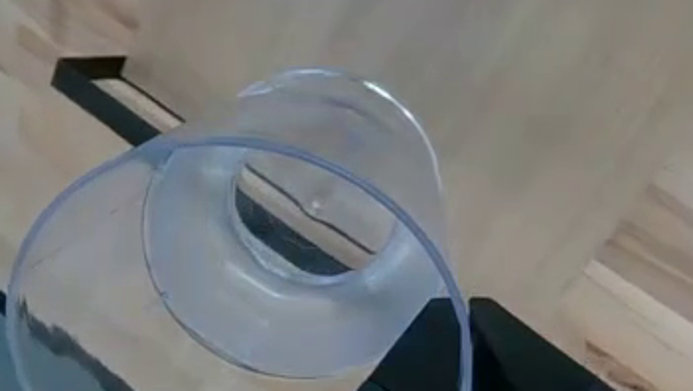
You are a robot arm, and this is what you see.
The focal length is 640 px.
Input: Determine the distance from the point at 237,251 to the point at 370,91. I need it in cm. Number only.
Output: 12.6
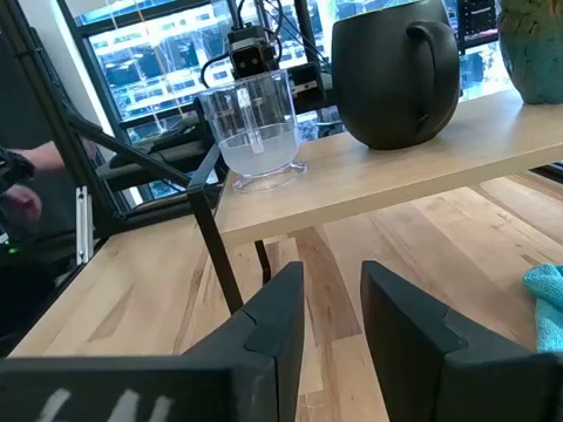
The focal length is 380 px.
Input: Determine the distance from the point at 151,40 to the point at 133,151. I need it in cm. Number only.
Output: 315.4
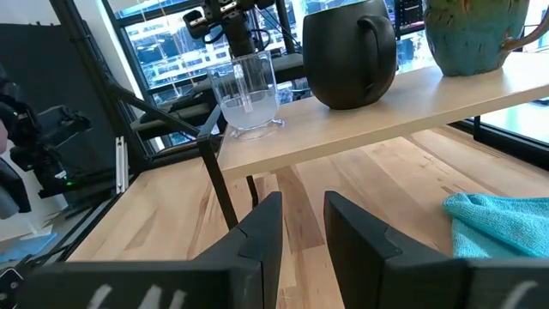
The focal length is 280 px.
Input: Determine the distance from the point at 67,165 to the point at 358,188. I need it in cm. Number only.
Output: 82.3
